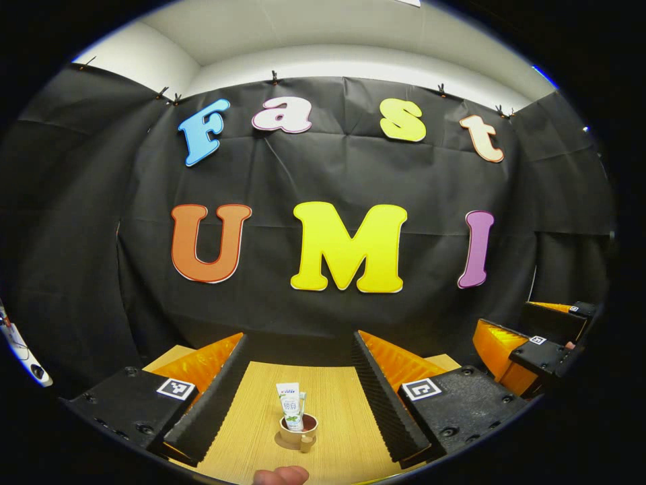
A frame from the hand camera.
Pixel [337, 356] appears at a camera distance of 61.6 cm.
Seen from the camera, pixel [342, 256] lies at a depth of 62.5 cm.
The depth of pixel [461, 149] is 65.0 cm.
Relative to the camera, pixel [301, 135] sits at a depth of 63.8 cm.
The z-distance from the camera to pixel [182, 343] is 57.8 cm.
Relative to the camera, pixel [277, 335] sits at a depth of 60.3 cm.
